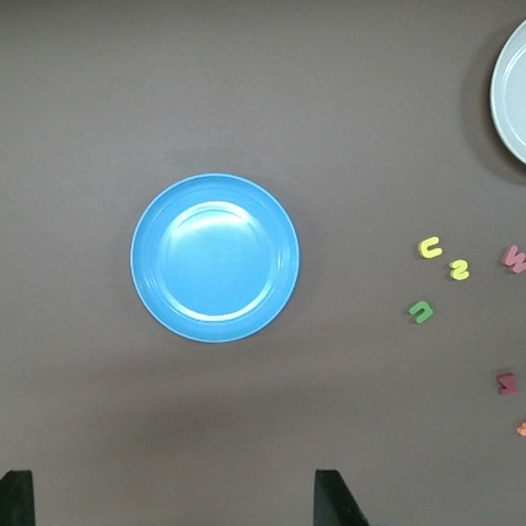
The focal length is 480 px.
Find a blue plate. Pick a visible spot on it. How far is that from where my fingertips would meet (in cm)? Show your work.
Where the fingertips would meet: at (175, 480), depth ≈ 16.4 cm
Blue plate: at (214, 248), depth ≈ 57.5 cm
Forward = object depth − fingertip depth = 57.5 − 16.4 = 41.1 cm
Right of the fingertips ≈ 2.1 cm
Down from the fingertips ≈ -12.4 cm
Distance = √(forward² + right² + down²) = √(41.1² + 2.1² + (-12.4)²) = 43.0 cm
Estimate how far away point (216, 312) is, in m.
0.581
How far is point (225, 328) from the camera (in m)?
0.577
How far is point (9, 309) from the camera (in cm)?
58.7
